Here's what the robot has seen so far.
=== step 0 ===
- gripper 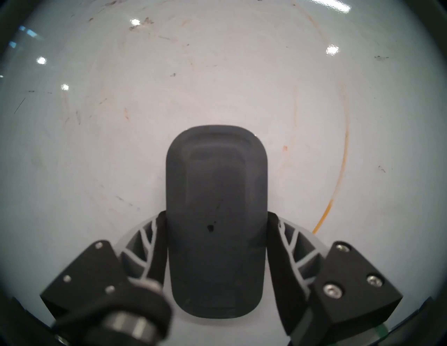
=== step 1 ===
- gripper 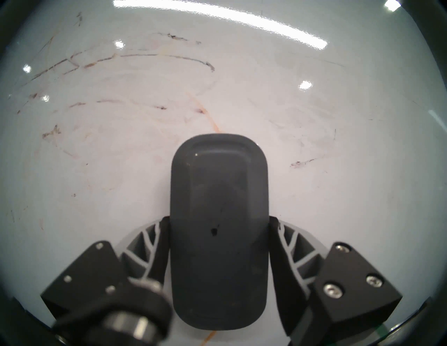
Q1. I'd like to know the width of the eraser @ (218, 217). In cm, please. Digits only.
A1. 5.8

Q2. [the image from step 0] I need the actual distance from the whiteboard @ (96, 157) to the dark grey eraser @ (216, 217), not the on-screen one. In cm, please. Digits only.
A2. 10.2

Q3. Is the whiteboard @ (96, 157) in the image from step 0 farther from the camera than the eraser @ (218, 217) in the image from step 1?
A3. yes

